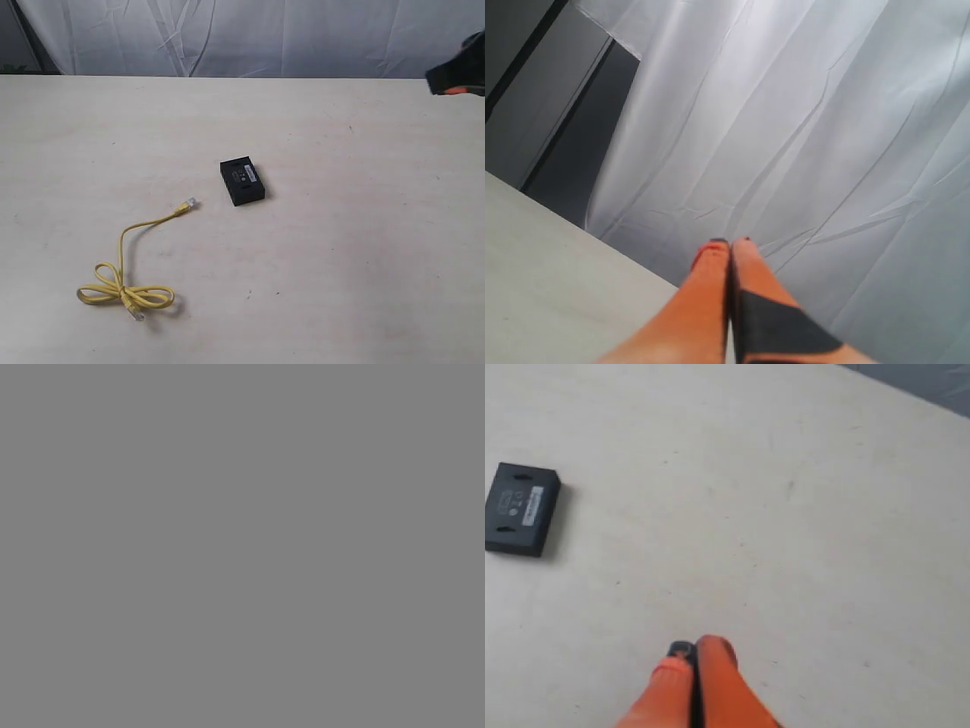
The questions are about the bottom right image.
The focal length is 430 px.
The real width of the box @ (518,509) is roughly 60 millimeters.
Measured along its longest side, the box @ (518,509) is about 85 millimeters.
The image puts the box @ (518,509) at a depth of 397 millimeters.
